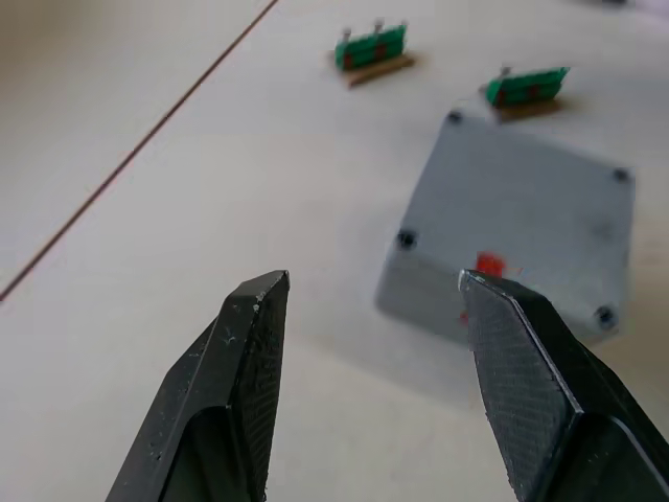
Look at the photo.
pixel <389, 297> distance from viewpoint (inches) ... 6.7
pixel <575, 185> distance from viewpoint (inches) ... 6.1
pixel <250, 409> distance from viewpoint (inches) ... 2.6
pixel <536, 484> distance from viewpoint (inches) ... 2.5
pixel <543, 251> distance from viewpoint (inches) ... 5.5
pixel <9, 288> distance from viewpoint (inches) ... 6.9
